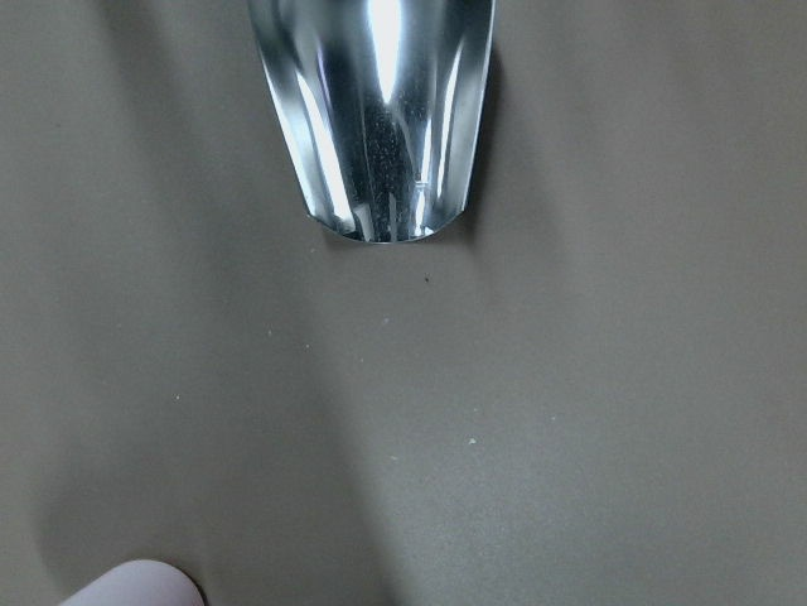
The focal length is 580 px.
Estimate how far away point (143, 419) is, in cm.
28.2
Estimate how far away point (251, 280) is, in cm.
27.7
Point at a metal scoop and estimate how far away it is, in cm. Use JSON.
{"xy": [376, 81], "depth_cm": 24.3}
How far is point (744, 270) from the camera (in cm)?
27.1
